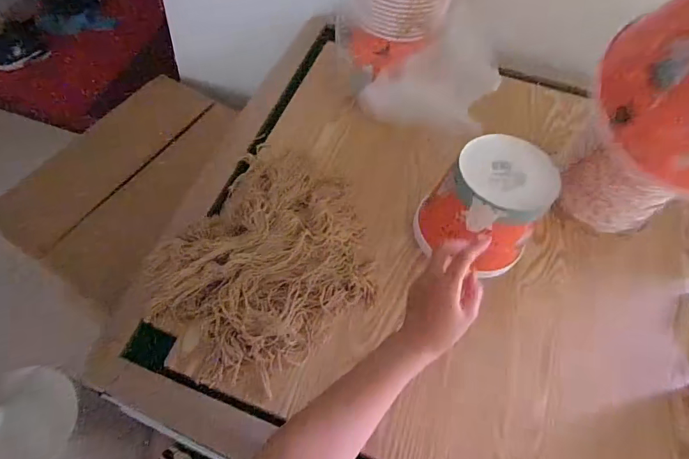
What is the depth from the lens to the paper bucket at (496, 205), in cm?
61.5
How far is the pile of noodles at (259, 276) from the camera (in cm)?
63.4
